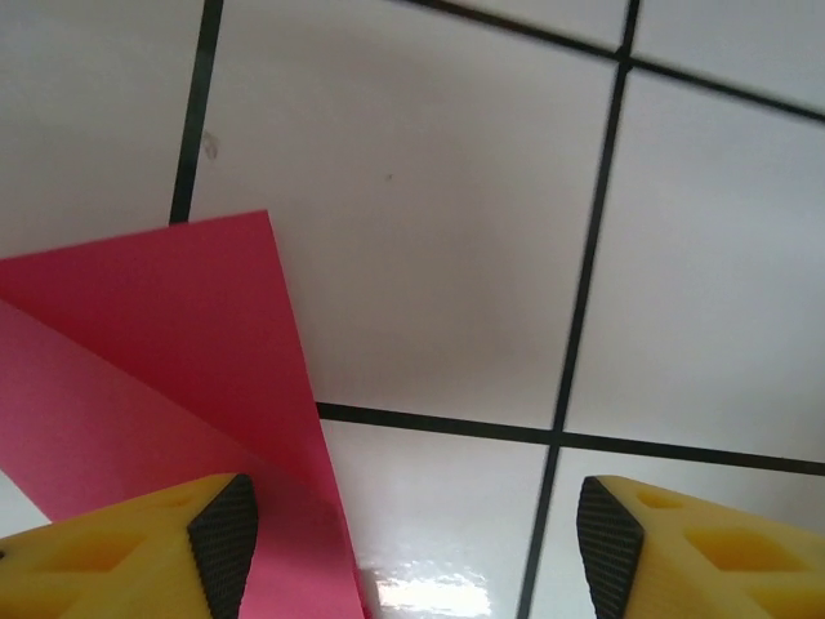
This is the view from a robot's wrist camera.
How far does the TCP still need to travel forward to reach the level of the paper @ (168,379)? A rough figure will do. 1 inch
